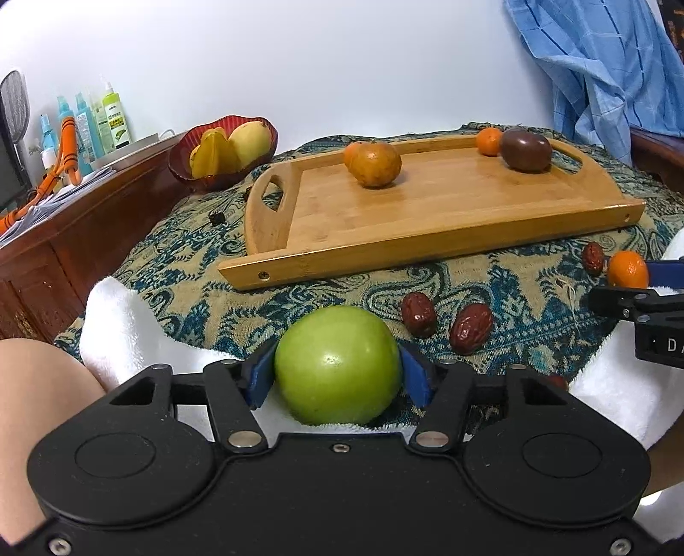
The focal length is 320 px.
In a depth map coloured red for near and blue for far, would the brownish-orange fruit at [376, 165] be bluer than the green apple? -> Yes
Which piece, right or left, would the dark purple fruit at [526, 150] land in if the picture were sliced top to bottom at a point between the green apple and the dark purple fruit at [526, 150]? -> Right
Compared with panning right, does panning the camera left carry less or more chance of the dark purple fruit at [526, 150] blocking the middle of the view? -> Less
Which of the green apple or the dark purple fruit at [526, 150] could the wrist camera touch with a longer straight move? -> The dark purple fruit
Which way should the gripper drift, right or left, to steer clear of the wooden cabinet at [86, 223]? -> Right
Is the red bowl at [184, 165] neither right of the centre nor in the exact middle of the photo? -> Yes
